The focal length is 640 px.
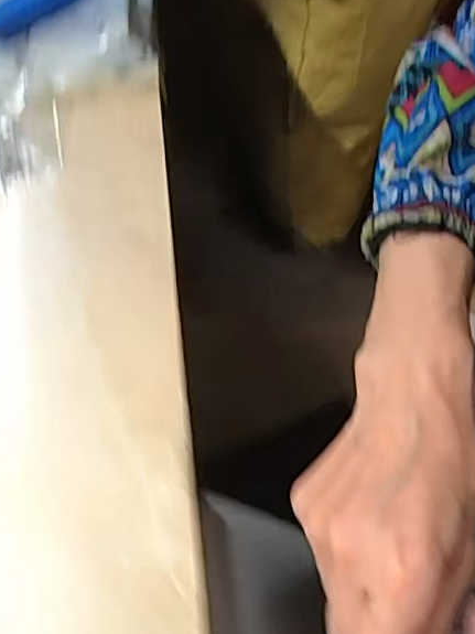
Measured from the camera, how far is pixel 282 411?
4.386ft

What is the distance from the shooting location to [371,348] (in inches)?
11.58

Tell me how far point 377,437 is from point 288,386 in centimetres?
106.5

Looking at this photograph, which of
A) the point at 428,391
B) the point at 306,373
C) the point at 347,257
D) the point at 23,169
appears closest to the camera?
the point at 428,391

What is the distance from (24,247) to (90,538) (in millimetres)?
180

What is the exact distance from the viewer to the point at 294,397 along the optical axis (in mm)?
1329

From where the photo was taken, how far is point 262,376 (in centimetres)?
131.3

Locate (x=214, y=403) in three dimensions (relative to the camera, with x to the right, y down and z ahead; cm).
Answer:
(-4.3, 17.4, 132.0)

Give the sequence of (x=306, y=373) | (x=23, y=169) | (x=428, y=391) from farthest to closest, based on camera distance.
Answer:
(x=306, y=373) → (x=23, y=169) → (x=428, y=391)

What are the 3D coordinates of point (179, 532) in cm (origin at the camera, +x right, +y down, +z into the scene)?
(-2.5, 9.7, 29.5)

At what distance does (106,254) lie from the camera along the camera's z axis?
38.5cm

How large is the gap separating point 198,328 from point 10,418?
0.930 m

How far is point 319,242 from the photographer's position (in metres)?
1.125

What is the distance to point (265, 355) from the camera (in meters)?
1.299

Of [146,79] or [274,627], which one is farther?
[146,79]

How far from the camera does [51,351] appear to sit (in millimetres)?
353

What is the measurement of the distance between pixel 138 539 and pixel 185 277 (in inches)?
36.49

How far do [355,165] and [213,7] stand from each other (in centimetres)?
31.8

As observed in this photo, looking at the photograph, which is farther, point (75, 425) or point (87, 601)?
point (75, 425)

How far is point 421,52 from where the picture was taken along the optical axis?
33.6 cm

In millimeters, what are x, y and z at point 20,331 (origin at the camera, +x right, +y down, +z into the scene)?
(-118, 7, 363)

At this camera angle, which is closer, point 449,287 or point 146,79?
point 449,287

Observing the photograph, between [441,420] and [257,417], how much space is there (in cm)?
108.8
